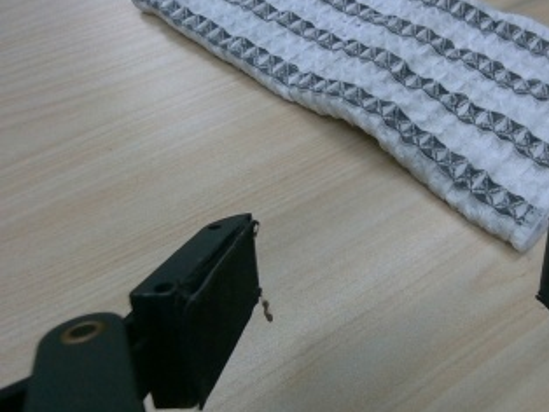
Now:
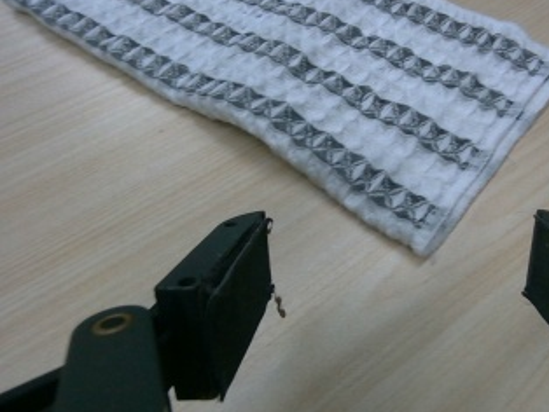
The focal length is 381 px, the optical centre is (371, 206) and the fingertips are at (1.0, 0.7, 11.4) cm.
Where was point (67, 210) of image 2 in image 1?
[192, 186]
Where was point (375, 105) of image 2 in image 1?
[469, 112]
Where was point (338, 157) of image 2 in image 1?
[441, 156]
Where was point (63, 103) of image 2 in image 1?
[186, 93]
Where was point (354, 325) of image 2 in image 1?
[458, 308]
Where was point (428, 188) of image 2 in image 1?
[524, 190]
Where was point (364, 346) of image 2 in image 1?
[469, 327]
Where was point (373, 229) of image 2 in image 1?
[473, 223]
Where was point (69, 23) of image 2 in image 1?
[193, 24]
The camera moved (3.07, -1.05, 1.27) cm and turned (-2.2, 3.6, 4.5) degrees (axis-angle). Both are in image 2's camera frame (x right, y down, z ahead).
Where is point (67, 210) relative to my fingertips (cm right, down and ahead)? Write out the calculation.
Same point in image 1: (192, 186)
Lens distortion: small
Corrected for the turn = (192, 186) rotated by (2.2, -3.6, -4.5) degrees = (160, 186)
Shift in x = 160 − 67 = 93 px
Pixels from centre = 160 − 371 = -211 px
Depth = (focal length × move right − pixels from centre × move ahead) ÷ shift = (381 × 3.07 − (-211) × 1.27) ÷ 93 = (1169.67 − (-267.97)) ÷ 93 = 1437.64 ÷ 93 = 15.5 cm
Right of the camera = (x − centre x) × depth ÷ focal length = (67 − 371) × 15.5 ÷ 381 = -12.4 cm
Down from the camera = (y − centre y) × depth ÷ focal length = (210 − 206) × 15.5 ÷ 381 = 0.2 cm
Offset = (right, down, depth) − fingertips = (-12.4, 0.2, 15.5) − (1.0, 0.7, 11.4) = (-13.4, -0.5, 4.1) cm
Between the fingers? no
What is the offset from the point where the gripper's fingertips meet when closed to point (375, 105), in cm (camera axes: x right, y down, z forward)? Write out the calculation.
Same point in image 1: (469, 112)
Lens distortion: small
Corrected for the turn = (469, 112) rotated by (2.2, -3.6, -4.5) degrees = (437, 91)
Shift in x = 437 − 375 = 62 px
Pixels from centre = 437 − 371 = 66 px
Depth = (focal length × move right − pixels from centre × move ahead) ÷ shift = (381 × 3.07 − 66 × 1.27) ÷ 62 = (1169.67 − 83.82) ÷ 62 = 1085.85 ÷ 62 = 17.5 cm
Right of the camera = (x − centre x) × depth ÷ focal length = (375 − 371) × 17.5 ÷ 381 = 0.2 cm
Down from the camera = (y − centre y) × depth ÷ focal length = (105 − 206) × 17.5 ÷ 381 = -4.6 cm
Offset = (right, down, depth) − fingertips = (0.2, -4.6, 17.5) − (1.0, 0.7, 11.4) = (-0.8, -5.3, 6.1) cm
Between the fingers? no
